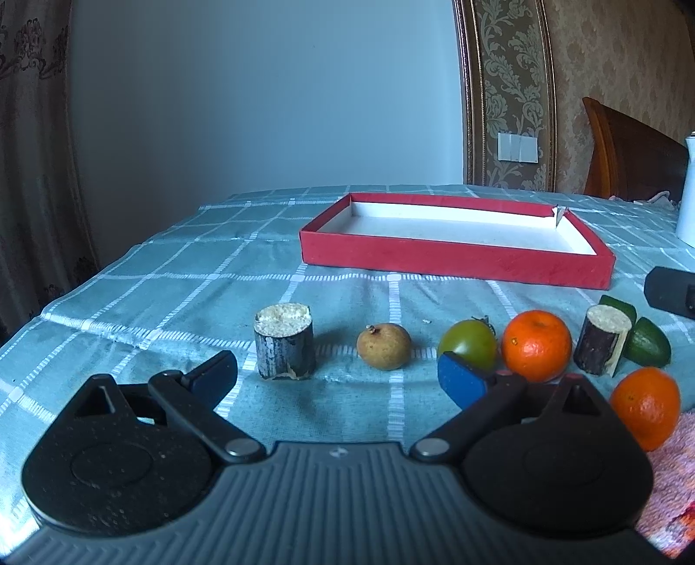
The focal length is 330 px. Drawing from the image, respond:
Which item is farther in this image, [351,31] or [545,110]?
[545,110]

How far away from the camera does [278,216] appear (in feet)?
1.670

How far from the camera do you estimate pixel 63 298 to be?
27.9 centimetres

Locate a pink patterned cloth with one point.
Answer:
(669, 474)

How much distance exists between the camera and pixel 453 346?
0.156m

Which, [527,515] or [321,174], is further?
[321,174]

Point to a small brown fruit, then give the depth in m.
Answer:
(384, 347), 0.170 m

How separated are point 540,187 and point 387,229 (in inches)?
33.98

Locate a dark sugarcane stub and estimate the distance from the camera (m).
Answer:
(284, 342), 0.166 m

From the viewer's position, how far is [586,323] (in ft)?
0.493

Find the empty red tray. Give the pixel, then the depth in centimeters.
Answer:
(456, 260), 26.9 centimeters

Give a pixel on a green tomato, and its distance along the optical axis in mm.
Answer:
(468, 347), 152 mm

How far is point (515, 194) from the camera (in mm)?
628

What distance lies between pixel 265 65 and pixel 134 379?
87.8 cm

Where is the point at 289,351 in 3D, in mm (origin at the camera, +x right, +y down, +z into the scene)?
(-25, 40, 167)

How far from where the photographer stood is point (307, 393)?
16.4 centimetres

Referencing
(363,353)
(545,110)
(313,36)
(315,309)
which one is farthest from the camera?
(545,110)

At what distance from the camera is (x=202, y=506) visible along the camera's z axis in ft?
0.134

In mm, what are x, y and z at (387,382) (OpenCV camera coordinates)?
(27, 58, 168)

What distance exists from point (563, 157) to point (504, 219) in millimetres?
915

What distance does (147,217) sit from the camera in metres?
0.860

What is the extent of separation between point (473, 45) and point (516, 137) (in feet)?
1.046
